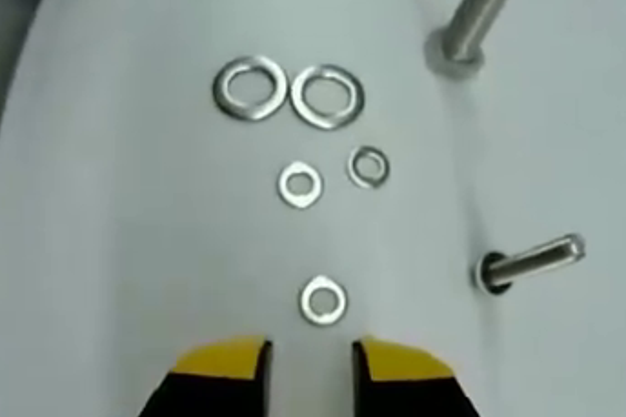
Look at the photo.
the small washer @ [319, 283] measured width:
2cm.
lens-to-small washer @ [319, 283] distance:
14cm.
